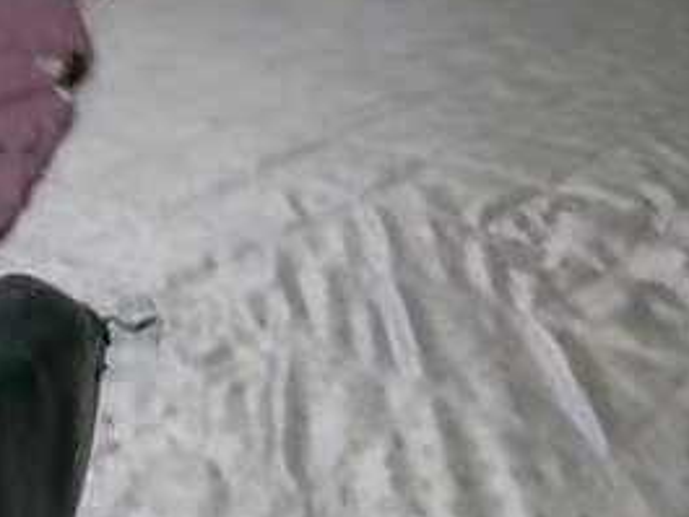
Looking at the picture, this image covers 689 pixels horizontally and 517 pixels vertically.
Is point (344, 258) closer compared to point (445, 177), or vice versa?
point (344, 258)

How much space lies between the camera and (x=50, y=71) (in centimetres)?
96.9

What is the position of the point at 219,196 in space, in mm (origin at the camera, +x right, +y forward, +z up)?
(-91, 779, 45)

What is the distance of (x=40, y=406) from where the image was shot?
82mm

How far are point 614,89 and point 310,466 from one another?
65.8cm

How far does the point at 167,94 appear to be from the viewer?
1.005 metres

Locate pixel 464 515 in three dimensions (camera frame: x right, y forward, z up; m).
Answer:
(0.052, 0.449, -0.111)

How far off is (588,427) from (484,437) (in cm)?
5.2

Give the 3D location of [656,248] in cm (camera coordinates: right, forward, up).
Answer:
(20.6, 68.9, 0.6)

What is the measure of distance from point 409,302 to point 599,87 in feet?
1.596

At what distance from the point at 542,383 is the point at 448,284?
0.391 feet

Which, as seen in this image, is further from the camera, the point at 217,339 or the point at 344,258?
the point at 344,258

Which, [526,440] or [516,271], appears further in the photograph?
[516,271]

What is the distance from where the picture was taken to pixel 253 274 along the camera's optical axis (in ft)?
2.173

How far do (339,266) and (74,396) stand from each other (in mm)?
578

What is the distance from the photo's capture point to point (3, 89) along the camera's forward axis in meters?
0.925

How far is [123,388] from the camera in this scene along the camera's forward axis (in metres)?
0.544

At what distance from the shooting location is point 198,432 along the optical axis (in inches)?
19.97

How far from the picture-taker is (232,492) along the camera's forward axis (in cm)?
46.6

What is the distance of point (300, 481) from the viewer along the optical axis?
472mm

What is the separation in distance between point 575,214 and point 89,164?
379 millimetres

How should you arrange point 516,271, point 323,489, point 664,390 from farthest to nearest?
point 516,271 > point 664,390 > point 323,489

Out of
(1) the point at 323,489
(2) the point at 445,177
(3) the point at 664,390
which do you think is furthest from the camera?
(2) the point at 445,177
